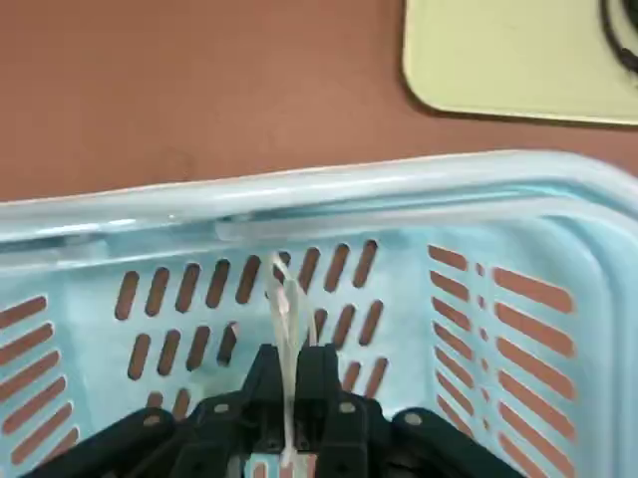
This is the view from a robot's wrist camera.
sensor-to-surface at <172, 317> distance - 11.2in
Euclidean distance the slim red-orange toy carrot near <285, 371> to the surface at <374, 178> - Slim red-orange toy carrot not found
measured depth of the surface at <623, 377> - 5.3in
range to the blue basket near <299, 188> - 4.0in
